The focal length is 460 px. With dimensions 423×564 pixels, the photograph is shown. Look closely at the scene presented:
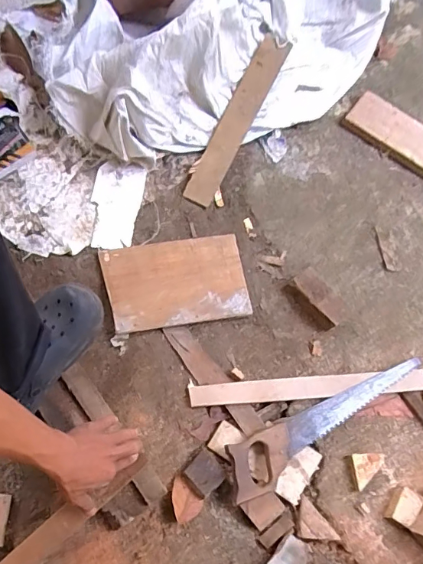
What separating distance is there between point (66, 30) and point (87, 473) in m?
0.953

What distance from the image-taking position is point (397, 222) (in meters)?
1.098

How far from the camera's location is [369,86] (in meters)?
1.280

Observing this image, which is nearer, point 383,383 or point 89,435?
point 89,435

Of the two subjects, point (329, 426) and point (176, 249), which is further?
point (176, 249)

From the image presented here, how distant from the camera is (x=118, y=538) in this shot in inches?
26.34

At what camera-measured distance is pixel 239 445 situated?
2.545ft

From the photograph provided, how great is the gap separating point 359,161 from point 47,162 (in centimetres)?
67.0

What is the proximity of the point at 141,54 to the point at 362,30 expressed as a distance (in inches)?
22.71

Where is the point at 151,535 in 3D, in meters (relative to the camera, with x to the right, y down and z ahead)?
(-0.099, 0.418, 0.690)

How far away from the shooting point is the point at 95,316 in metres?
0.699

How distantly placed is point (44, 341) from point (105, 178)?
1.462 feet

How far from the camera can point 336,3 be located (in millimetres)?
1243

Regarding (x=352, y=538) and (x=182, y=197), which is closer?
(x=352, y=538)

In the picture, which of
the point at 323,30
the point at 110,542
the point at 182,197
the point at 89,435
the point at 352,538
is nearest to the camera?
the point at 89,435

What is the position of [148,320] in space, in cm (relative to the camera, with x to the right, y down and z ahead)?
(-12.6, 7.8, 85.8)

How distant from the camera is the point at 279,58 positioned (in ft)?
3.869

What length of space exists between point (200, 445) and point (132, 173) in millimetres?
570

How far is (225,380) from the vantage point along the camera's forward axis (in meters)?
0.840

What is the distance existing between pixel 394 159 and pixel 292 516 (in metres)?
0.794

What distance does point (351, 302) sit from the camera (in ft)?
3.239

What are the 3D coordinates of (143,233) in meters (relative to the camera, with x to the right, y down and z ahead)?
(-0.147, -0.086, 0.934)

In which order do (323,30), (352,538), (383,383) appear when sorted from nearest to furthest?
1. (352,538)
2. (383,383)
3. (323,30)
